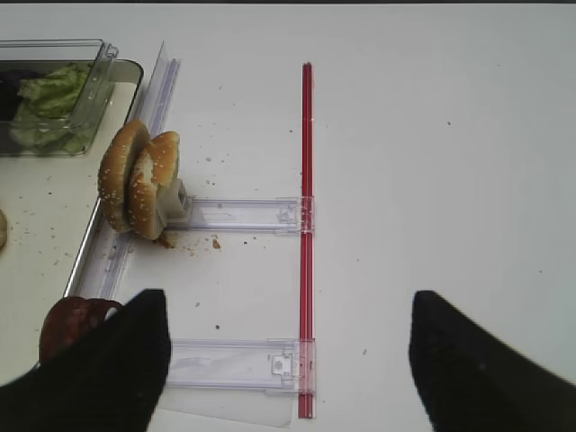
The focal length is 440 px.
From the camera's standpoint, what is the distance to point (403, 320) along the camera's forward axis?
1.038 feet

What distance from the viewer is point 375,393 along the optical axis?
11.36 inches

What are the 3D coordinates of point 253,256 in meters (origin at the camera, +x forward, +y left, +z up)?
(0.348, 0.030, -0.043)

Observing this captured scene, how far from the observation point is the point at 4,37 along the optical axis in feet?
1.686

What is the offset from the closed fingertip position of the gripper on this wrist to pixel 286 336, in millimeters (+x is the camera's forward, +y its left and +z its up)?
(192, 3, -62)

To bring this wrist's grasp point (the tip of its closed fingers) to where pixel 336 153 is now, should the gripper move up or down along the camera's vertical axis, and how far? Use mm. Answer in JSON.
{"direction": "up", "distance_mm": 79}

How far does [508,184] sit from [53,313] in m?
0.360

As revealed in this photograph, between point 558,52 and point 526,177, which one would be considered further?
point 558,52

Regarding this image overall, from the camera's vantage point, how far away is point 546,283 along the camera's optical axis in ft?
1.089

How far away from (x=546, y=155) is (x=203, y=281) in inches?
12.79

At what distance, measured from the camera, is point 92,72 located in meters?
0.409

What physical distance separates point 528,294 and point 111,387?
32.2cm

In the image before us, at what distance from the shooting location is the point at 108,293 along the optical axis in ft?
1.080

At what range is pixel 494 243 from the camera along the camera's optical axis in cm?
35.3

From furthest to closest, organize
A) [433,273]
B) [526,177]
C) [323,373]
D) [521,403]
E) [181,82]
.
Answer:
[181,82], [526,177], [433,273], [323,373], [521,403]

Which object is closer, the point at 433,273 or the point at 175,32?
the point at 433,273

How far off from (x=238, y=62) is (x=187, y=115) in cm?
9.3

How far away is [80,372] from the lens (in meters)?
0.077

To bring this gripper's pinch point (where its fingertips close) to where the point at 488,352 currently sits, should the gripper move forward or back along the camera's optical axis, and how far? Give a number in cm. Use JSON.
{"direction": "back", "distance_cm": 3.4}

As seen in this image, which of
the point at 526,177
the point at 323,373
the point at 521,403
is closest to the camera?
the point at 521,403

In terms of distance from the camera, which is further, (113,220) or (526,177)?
(526,177)

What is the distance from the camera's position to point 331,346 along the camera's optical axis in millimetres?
306

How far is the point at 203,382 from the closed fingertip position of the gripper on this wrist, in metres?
0.204

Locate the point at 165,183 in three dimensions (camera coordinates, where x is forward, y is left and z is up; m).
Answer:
(0.301, 0.086, 0.013)

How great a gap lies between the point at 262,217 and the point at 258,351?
110 millimetres

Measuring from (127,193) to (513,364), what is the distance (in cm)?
27.1

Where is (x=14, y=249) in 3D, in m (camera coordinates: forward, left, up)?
(0.352, 0.219, -0.038)
